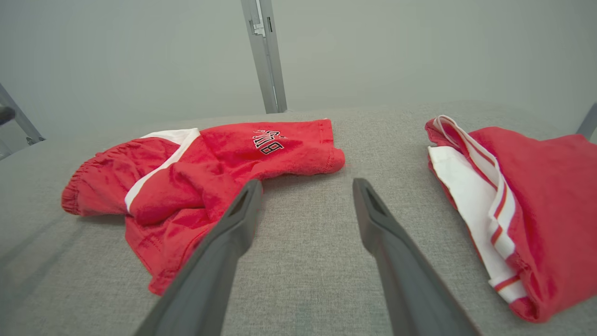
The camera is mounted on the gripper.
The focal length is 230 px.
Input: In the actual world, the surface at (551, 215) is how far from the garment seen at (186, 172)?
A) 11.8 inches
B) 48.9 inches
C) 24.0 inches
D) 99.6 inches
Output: A
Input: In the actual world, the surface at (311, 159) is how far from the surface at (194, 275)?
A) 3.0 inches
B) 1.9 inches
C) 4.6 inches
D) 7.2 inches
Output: D
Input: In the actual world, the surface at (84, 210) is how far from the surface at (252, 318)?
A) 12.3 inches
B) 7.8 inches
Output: B
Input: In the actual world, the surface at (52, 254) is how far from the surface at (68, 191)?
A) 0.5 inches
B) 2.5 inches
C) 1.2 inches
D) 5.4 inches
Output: B
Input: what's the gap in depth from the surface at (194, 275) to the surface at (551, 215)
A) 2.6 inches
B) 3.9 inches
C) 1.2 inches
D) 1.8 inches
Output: B
